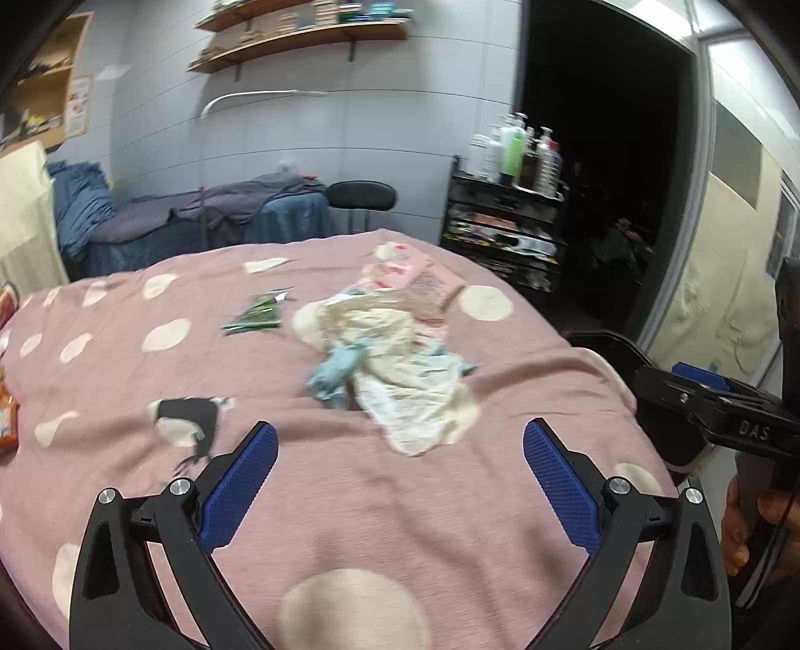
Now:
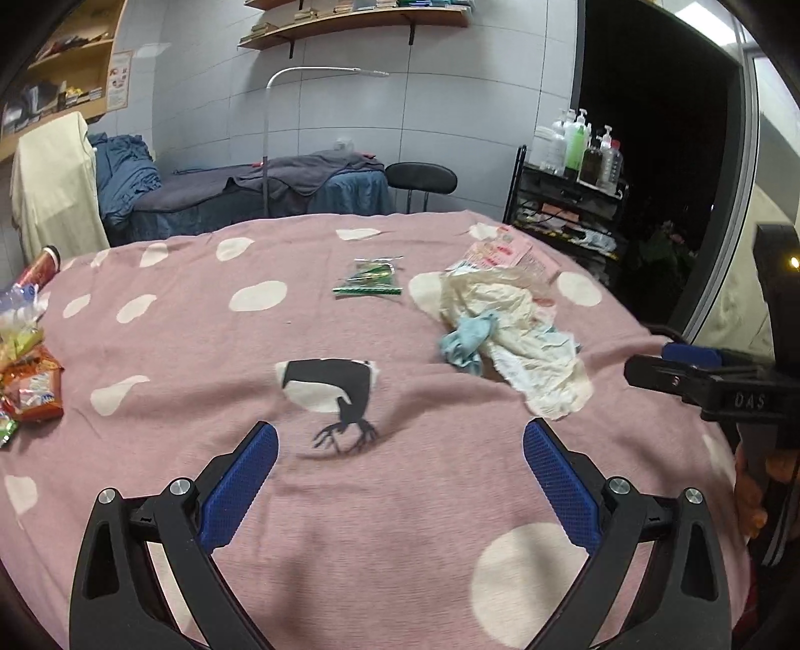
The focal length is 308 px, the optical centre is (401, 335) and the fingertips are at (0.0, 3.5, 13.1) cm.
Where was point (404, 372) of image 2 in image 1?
[257, 408]
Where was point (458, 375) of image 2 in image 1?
[308, 410]
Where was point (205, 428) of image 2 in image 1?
[105, 458]
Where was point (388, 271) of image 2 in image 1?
[275, 304]
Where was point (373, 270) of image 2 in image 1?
[263, 303]
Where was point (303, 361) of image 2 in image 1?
[171, 400]
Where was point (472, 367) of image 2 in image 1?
[335, 399]
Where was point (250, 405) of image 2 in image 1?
[134, 439]
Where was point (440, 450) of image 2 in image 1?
[272, 486]
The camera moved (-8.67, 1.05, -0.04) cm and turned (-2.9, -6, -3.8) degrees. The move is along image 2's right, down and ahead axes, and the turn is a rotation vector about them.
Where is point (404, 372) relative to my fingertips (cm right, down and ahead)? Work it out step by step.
Match in image 1: (257, 408)
Lens distortion: too large to triangulate
Depth ≈ 20.9 cm
Right of the camera = (x − centre x) × depth / focal length = (404 − 401) × 20.9 / 308 = 0.2 cm
Down from the camera = (y − centre y) × depth / focal length = (372 − 335) × 20.9 / 308 = 2.5 cm
Offset = (right, down, depth) − fingertips = (0.2, 2.5, 20.9) − (0.0, 3.5, 13.1) = (0.2, -1.0, 7.8) cm
Between the fingers? no
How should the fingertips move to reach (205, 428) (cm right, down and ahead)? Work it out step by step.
Match in image 1: (105, 458)
Lens distortion: too large to triangulate
Depth ≈ 16.3 cm
Right of the camera ≈ -12.7 cm
Down from the camera ≈ 6.0 cm
Offset = (right, down, depth) − fingertips = (-12.7, 6.0, 16.3) − (0.0, 3.5, 13.1) = (-12.7, 2.5, 3.2) cm
Between the fingers? no
